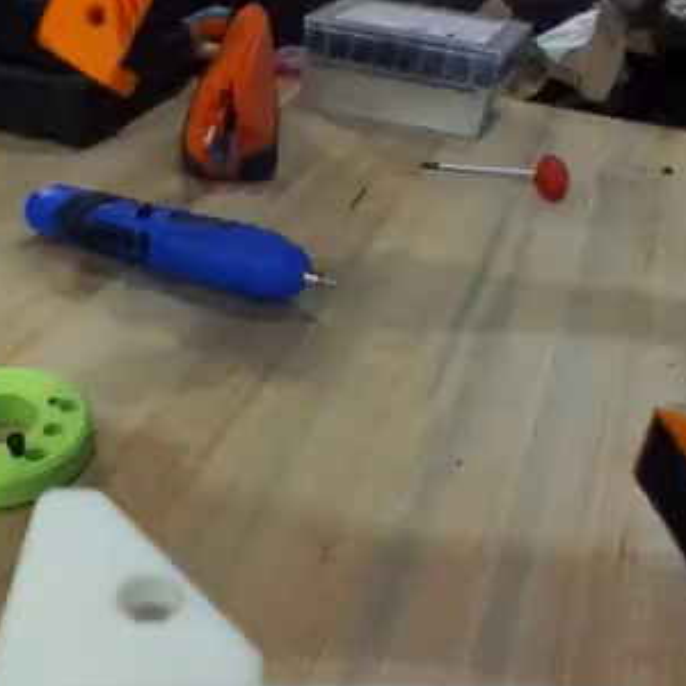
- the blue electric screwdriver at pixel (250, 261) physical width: 4 centimetres
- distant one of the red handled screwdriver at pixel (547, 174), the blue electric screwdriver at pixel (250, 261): the red handled screwdriver
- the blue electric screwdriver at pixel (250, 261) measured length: 22 centimetres
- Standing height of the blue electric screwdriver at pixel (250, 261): 4 centimetres
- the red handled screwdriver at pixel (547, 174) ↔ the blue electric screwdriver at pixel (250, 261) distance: 33 centimetres
